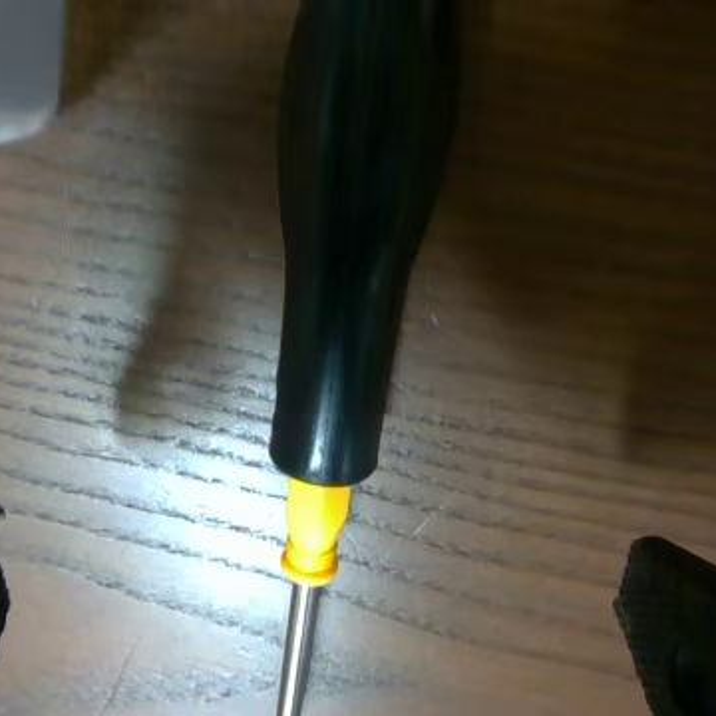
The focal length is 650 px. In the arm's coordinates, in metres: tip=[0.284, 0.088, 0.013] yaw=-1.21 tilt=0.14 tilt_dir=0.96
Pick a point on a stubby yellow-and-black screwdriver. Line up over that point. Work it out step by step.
Stubby yellow-and-black screwdriver: at (372, 60)
Going straight down, the gripper lands at: (312, 535)
Error right in the image ≈ 0.007 m
Error up in the image ≈ 0.072 m
Image right, in the arm's axes = (cos(yaw), sin(yaw)) = (cos(-1.21), sin(-1.21)) = (0.353, -0.936)
Image up, in the arm's axes = (-sin(yaw), cos(yaw)) = (0.936, 0.353)
Move = error right * image right + error up * image up = 0.007 * (0.353, -0.936) + 0.072 * (0.936, 0.353) = (0.070, 0.019) m
Target = tip + move = (0.284, 0.088) + (0.070, 0.019) = (0.354, 0.107) m
Distance to move = sqrt(0.070^2 + 0.019^2) = 0.073 m
Already lined up (within 0.02 m)? 0.073 >= 0.02, so no
